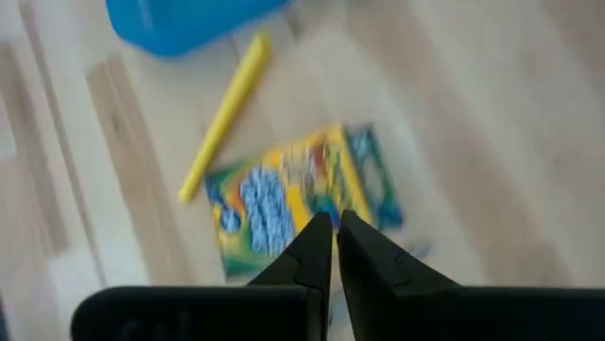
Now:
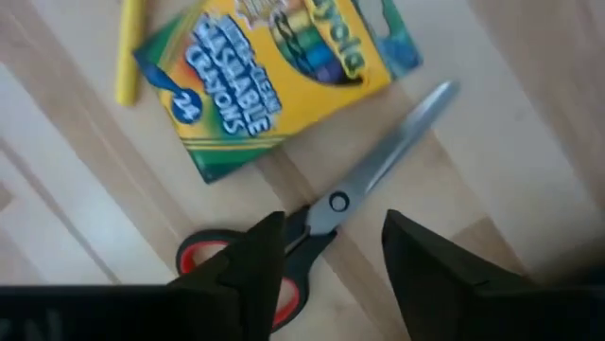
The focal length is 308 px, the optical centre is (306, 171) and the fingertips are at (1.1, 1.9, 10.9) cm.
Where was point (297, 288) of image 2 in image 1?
out of view
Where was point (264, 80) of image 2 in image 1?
[288, 223]
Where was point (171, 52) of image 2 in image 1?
[231, 183]
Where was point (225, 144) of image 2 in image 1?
[248, 258]
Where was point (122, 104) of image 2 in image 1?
[180, 201]
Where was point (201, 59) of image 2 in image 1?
[249, 196]
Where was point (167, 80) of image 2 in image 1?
[222, 201]
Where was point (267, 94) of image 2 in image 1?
[288, 232]
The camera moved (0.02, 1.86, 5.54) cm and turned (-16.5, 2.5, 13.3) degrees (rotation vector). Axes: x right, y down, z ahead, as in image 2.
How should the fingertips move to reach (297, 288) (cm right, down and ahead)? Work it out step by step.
In image 1: out of view, so can't triangulate
Depth by eye: about 18.4 cm
Right of the camera = (x - centre x) * depth / focal length = (297 - 306) * 18.4 / 308 = -0.5 cm
Down from the camera = (y - centre y) * depth / focal length = (288 - 171) * 18.4 / 308 = 7.0 cm
Offset = (right, down, depth) - fingertips = (-0.5, 7.0, 18.4) - (1.1, 1.9, 10.9) = (-1.6, 5.1, 7.5) cm
Between the fingers? no
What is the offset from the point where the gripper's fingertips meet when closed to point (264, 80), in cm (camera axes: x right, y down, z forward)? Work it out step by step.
In image 1: (288, 223)
Lens distortion: small
With the camera's turn undone = (288, 223) rotated by (16.5, -2.5, -13.3) degrees = (277, 139)
Disparity in y = 139 - 80 = 59 px
Pixels from centre = 139 - 171 = -32 px
Depth = (focal length * move down - pixels from centre * move ahead) / disparity = (308 * 1.86 - (-32) * 5.54) / 59 = (572.88 - (-177.28)) / 59 = 750.16 / 59 = 12.7 cm
Right of the camera = (x - centre x) * depth / focal length = (264 - 306) * 12.7 / 308 = -1.7 cm
Down from the camera = (y - centre y) * depth / focal length = (80 - 171) * 12.7 / 308 = -3.8 cm
Offset = (right, down, depth) - fingertips = (-1.7, -3.8, 12.7) - (1.1, 1.9, 10.9) = (-2.8, -5.7, 1.8) cm
Between the fingers? no
